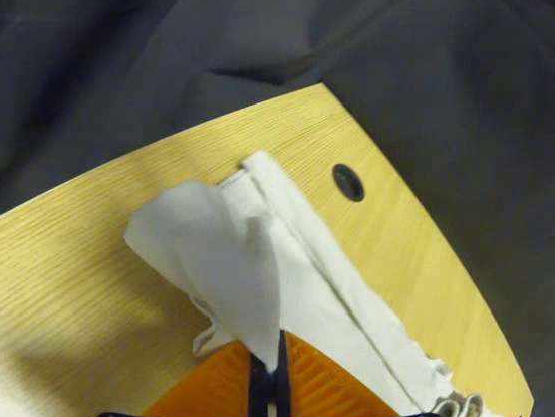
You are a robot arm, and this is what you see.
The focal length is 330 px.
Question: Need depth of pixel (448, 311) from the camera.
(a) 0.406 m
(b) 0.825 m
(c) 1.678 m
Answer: (a)

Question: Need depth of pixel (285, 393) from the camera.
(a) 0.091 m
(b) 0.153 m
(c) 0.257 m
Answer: (a)

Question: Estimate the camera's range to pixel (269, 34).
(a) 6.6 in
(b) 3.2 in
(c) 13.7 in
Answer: (c)

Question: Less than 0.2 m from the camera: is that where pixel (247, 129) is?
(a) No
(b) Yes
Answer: (a)

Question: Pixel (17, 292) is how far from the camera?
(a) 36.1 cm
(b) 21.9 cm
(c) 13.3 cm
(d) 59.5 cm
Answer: (c)

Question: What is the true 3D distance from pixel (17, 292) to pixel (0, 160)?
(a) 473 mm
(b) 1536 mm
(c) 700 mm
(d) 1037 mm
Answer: (a)

